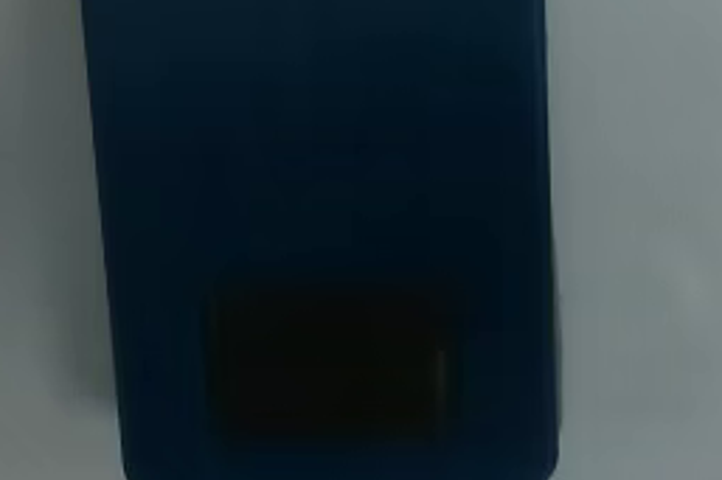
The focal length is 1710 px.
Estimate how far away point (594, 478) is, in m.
0.228
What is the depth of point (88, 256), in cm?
22.6
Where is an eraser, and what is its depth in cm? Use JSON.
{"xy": [304, 40], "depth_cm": 19.6}
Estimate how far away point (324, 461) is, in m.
0.206
